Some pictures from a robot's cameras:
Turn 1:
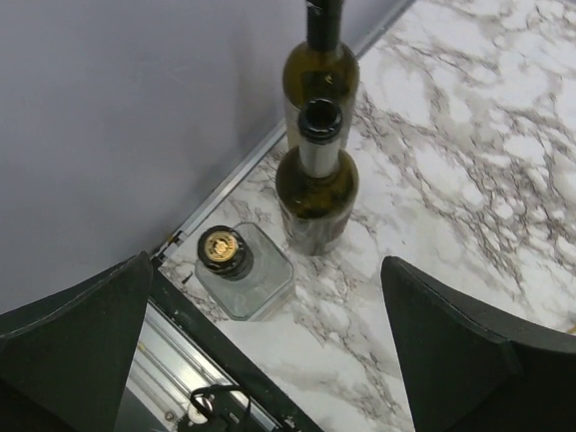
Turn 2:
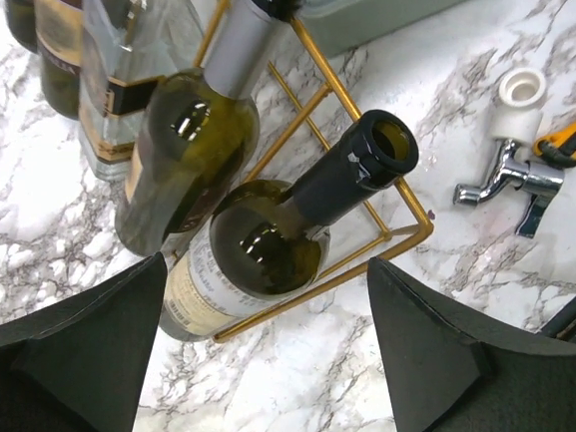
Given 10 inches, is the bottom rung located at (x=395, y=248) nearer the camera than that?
Yes.
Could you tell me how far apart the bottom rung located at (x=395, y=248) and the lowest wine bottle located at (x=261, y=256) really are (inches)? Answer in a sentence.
I get 2.8 inches.
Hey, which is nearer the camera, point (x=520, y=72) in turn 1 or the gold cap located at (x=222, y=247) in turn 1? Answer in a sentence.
I'd say the gold cap located at (x=222, y=247) in turn 1.
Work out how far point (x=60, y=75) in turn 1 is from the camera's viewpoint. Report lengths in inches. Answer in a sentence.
Its depth is about 10.5 inches.
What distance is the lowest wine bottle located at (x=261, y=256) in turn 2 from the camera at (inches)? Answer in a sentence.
The lowest wine bottle located at (x=261, y=256) in turn 2 sits about 8.3 inches away.
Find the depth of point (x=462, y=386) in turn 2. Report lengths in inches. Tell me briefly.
Approximately 2.8 inches.
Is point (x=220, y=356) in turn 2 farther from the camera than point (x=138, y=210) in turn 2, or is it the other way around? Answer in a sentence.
Point (x=220, y=356) in turn 2 is further.
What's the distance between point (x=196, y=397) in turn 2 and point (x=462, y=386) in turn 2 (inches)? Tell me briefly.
Roughly 15.1 inches.
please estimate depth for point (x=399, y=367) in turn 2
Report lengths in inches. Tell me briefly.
4.3 inches from the camera.
